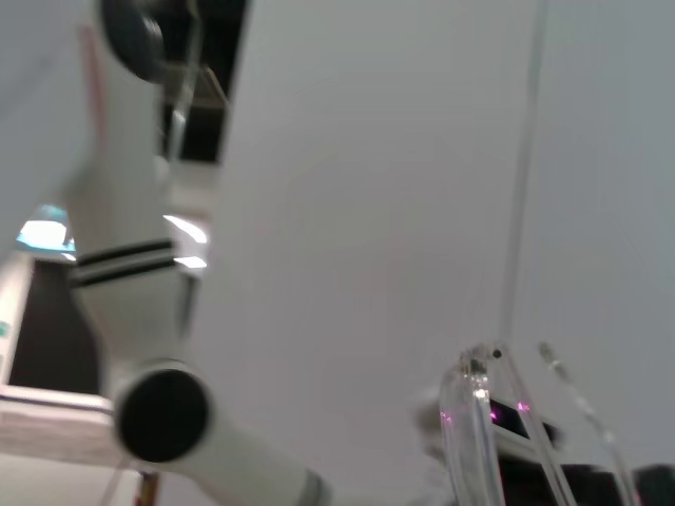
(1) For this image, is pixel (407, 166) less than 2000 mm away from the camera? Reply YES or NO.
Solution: YES
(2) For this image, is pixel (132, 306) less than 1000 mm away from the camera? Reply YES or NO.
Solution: YES
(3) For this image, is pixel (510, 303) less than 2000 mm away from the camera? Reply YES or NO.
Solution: YES
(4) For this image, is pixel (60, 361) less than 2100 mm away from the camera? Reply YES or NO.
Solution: NO
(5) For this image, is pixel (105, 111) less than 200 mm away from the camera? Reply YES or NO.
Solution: NO
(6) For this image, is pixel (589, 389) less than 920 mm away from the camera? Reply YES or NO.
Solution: YES
